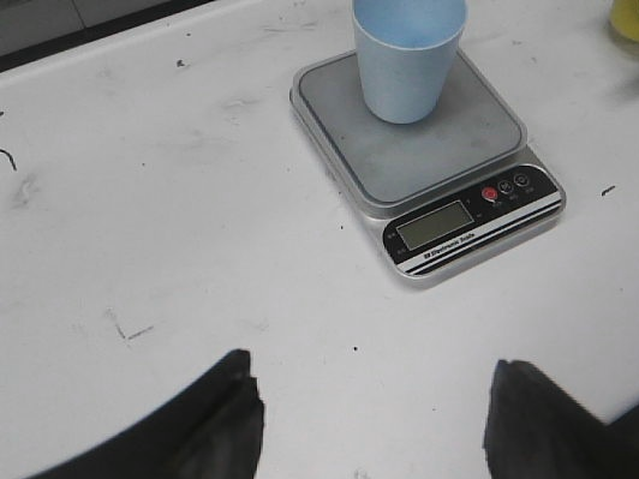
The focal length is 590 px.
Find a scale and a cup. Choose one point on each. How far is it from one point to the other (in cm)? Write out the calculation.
Scale: at (449, 189), depth ~ 43.0 cm
Cup: at (410, 65), depth ~ 37.6 cm
Gap in the image plane ~ 7.8 cm
Depth gap = 43.0 - 37.6 = 5.4 cm
Total distance = sqrt(gap in the image plane**2 + depth gap**2) = sqrt(7.8**2 + 5.4**2) = 9.5 cm
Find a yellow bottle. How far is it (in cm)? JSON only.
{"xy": [628, 23], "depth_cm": 51.7}
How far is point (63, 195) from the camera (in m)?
0.444
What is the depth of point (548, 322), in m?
0.412
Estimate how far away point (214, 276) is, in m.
0.417
